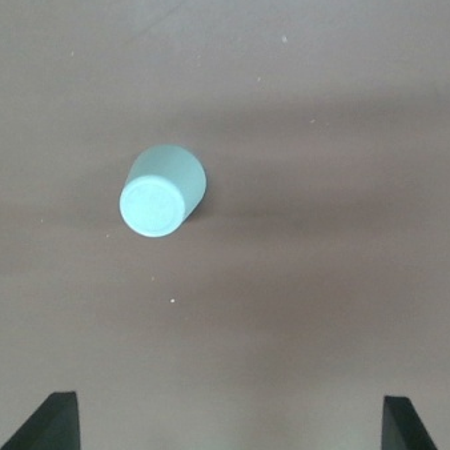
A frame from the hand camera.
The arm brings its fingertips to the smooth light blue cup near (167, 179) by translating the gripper 73 millimeters left, 63 millimeters up and 283 millimeters forward.
